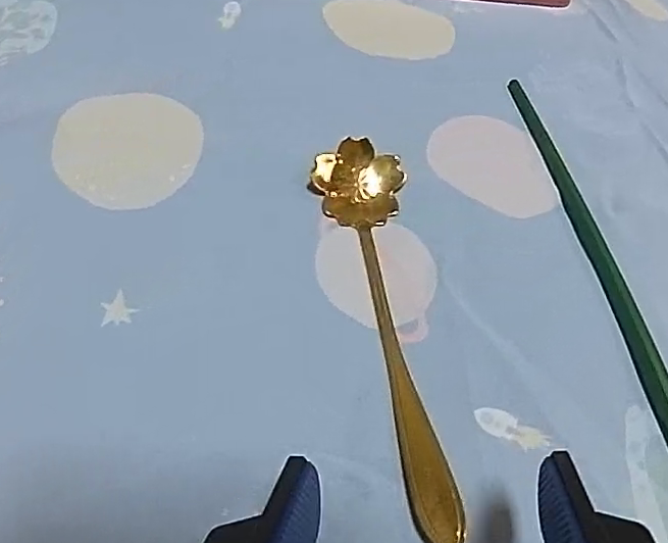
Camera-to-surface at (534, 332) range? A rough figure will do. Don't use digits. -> Seventeen centimetres.
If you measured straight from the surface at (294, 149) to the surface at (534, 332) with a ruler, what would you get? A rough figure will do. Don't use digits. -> Nine centimetres.
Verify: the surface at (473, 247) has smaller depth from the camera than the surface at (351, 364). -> No.
